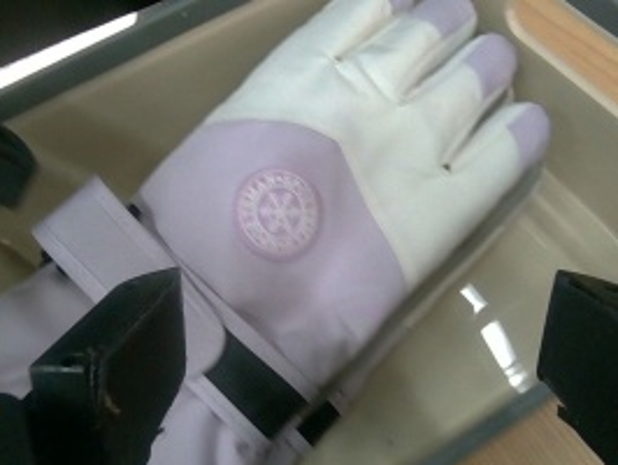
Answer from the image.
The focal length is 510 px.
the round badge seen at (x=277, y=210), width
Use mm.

27mm

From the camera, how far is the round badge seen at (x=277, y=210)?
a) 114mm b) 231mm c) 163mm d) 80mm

c) 163mm

